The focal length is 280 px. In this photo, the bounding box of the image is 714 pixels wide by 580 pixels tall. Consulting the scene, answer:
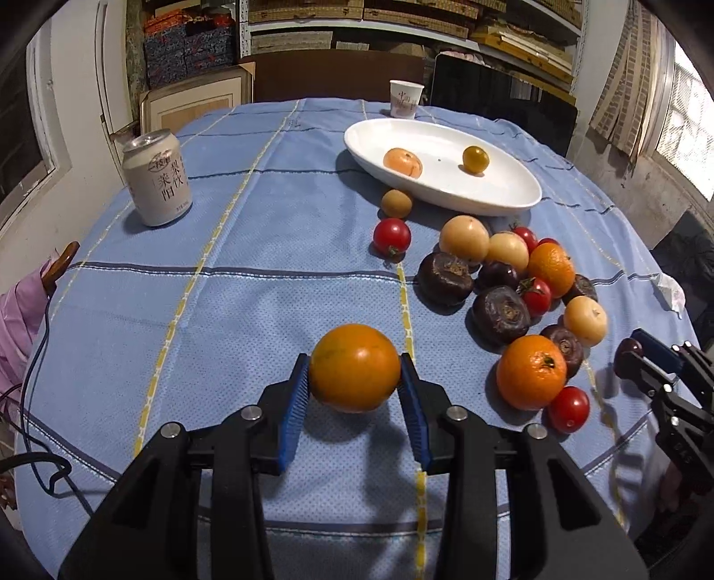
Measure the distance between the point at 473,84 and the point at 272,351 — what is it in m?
2.637

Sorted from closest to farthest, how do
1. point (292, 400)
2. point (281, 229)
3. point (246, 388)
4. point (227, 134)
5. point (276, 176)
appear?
point (292, 400) → point (246, 388) → point (281, 229) → point (276, 176) → point (227, 134)

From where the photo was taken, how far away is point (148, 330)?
0.498ft

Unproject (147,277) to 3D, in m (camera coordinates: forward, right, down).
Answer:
(0.181, -0.171, -0.014)

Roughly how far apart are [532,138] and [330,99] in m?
0.544

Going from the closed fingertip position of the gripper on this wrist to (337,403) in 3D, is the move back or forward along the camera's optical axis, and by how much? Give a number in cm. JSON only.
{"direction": "back", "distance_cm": 3.0}

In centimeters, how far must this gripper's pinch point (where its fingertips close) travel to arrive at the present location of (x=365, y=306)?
5.7

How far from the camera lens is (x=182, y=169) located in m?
0.211

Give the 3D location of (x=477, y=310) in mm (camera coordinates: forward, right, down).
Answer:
(166, 81, 11)

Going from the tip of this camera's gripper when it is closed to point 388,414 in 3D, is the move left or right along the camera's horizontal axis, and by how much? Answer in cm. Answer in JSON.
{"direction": "right", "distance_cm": 1.9}

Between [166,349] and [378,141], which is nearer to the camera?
[166,349]

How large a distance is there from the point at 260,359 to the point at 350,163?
0.856ft

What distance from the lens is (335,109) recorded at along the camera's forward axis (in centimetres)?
50.2

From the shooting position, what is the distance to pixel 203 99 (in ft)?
3.023

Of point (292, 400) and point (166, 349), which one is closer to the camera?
point (292, 400)

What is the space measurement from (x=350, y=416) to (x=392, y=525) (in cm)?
6.3

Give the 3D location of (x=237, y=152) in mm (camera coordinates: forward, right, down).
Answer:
(332, -166, -204)

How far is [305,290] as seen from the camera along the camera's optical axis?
0.184m

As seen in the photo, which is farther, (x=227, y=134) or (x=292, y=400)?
(x=227, y=134)

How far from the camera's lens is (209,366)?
143 millimetres

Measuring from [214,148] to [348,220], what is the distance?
0.283m

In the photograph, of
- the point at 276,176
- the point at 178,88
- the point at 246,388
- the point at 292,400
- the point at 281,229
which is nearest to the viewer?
the point at 292,400

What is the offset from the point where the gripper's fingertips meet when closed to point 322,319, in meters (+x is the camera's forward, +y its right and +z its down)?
(0.041, -0.019, -0.019)

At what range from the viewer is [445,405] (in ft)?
0.272

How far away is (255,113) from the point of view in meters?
0.475

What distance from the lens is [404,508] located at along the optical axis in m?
0.101

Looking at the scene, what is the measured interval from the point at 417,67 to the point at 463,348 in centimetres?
142.1
